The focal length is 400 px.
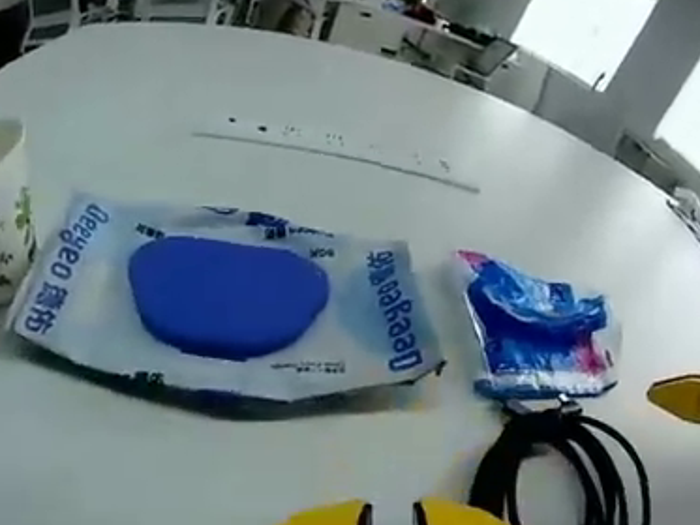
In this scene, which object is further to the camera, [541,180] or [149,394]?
[541,180]

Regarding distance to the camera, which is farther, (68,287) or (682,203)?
(682,203)

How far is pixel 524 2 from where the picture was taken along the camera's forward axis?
3474 mm

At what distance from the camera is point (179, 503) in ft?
0.398

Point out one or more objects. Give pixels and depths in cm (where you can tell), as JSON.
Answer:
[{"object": "small blue packet", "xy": [537, 323], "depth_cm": 23.0}, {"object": "black cable coil", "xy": [569, 501]}, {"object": "flat white power strip", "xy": [334, 150], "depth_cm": 36.9}, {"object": "white table", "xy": [6, 482]}]

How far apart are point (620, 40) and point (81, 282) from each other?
144.16 inches

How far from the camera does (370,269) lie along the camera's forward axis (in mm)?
236

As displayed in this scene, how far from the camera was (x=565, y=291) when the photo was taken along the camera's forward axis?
0.289 m

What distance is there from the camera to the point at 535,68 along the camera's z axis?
294.2 centimetres

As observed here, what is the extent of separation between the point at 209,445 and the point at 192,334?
1.97 inches

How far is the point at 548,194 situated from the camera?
48.9 cm

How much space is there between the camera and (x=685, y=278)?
50.6cm

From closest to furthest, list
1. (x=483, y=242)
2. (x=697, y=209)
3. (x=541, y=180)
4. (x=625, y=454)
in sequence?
(x=625, y=454)
(x=483, y=242)
(x=541, y=180)
(x=697, y=209)

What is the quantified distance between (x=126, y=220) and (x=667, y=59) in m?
3.200

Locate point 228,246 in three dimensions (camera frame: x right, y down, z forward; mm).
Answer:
(-69, -10, 217)

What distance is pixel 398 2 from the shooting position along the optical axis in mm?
2907

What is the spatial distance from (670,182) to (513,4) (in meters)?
3.260

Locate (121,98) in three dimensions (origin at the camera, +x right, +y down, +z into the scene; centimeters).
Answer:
(-25.8, -19.4, 36.5)
